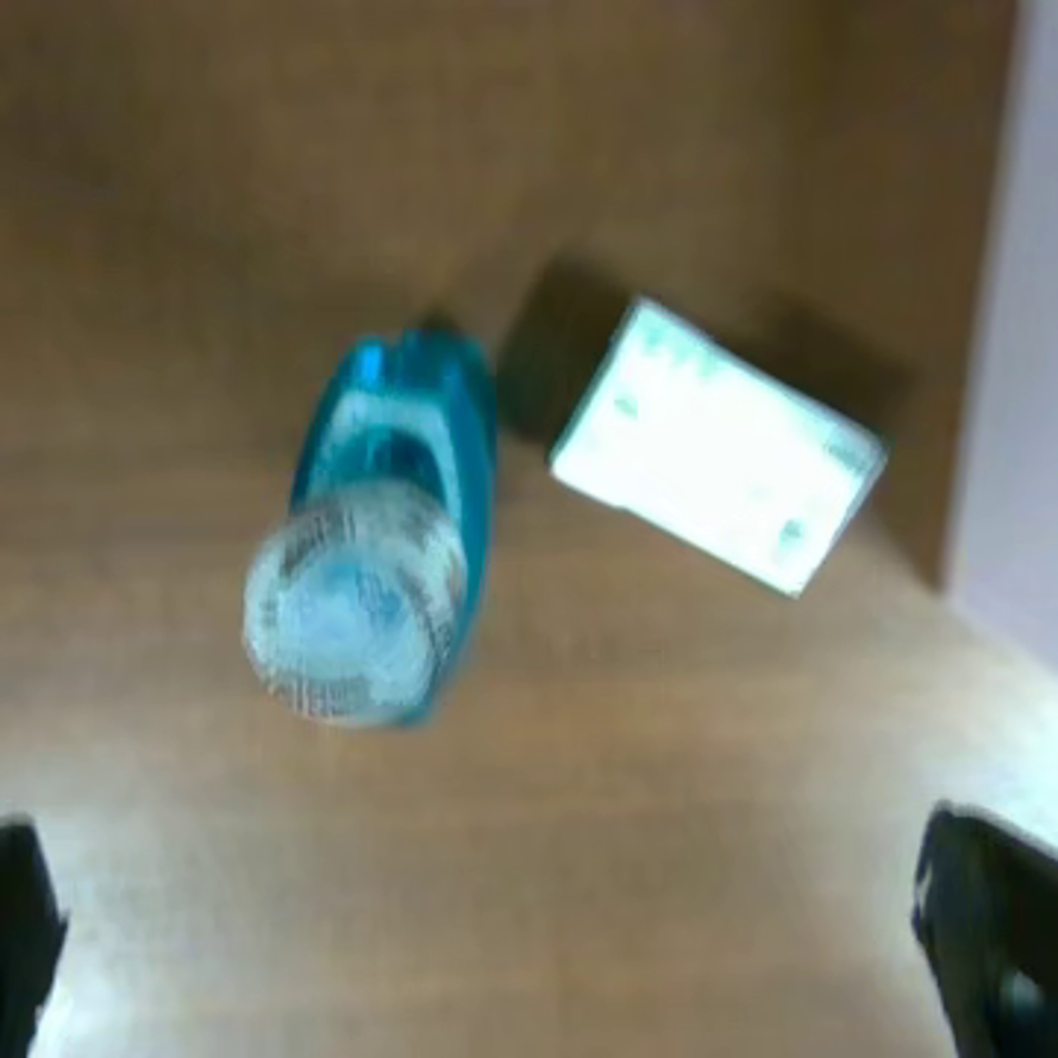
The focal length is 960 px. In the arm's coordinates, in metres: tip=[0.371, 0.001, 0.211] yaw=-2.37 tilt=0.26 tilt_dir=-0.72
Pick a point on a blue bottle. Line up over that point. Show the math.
Blue bottle: pixel (374, 659)
Spot straight below the gripper: (511, 502)
Error right in the picture: about -0.025 m
Error up in the picture: about -0.010 m
Picture right, in the arm's axes = (cos(yaw), sin(yaw)) = (cos(-2.37), sin(-2.37)) = (-0.717, -0.697)
Picture up, in the arm's axes = (-sin(yaw), cos(yaw)) = (0.697, -0.717)
Move = error right * picture right + error up * picture up = -0.025 * (-0.717, -0.697) + (-0.010) * (0.697, -0.717) = (0.011, 0.025) m
New position = tip + move = (0.371, 0.001) + (0.011, 0.025) = (0.382, 0.026) m
Distance to move = sqrt(0.011^2 + 0.025^2) = 0.027 m
Lined up to begin with (within 0.02 m)? 0.027 >= 0.02, so no
